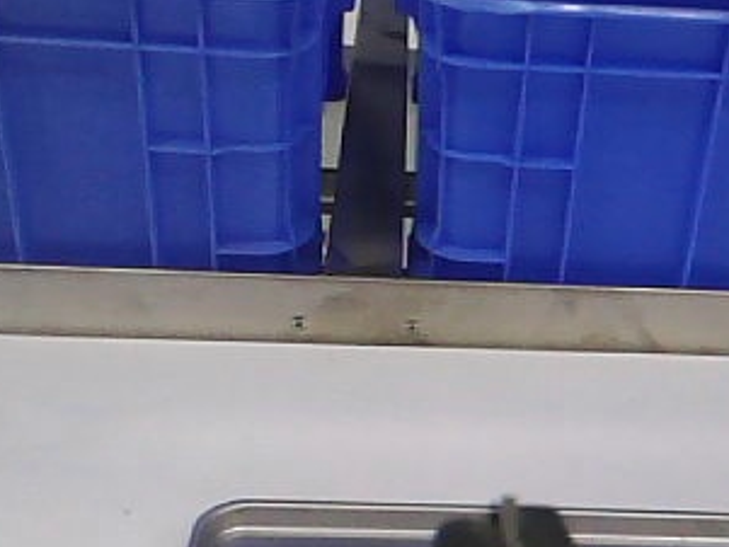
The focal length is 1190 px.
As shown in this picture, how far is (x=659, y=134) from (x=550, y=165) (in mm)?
54

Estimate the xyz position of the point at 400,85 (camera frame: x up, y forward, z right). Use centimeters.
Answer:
(13.0, 82.9, 2.5)

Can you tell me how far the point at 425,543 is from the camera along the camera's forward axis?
1.473 ft

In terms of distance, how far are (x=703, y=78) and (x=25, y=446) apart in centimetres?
34.0

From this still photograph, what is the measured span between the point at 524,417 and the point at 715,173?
153mm

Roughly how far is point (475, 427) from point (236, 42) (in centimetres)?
20.3

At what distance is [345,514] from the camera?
46.0cm

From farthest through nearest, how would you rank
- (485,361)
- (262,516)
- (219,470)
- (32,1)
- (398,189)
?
1. (398,189)
2. (485,361)
3. (32,1)
4. (219,470)
5. (262,516)

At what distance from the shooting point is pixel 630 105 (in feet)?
1.809

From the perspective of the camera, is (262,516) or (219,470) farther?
(219,470)

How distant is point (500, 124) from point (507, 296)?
8.9cm

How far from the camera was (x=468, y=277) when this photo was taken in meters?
0.606

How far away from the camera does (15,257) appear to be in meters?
0.609

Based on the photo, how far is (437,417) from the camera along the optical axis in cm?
54.2

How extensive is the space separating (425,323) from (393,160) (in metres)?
0.152

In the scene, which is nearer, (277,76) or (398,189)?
(277,76)

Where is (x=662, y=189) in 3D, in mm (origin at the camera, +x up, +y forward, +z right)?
(41, 574, 146)

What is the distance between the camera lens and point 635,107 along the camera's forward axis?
1.811ft

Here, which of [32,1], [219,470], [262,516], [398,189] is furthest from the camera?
[398,189]

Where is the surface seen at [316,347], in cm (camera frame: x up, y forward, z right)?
(-3.7, 60.4, -2.4)

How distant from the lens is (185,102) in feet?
1.843

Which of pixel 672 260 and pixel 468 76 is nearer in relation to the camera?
pixel 468 76

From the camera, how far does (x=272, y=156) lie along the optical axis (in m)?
0.576
